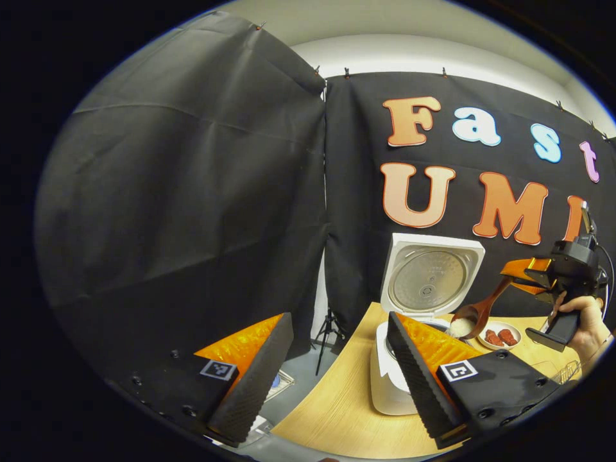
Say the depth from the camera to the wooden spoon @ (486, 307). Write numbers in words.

Two hundred forty-two millimetres.

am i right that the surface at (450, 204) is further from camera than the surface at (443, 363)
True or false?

True.

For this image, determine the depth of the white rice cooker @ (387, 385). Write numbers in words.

Two hundred thirty-six millimetres.

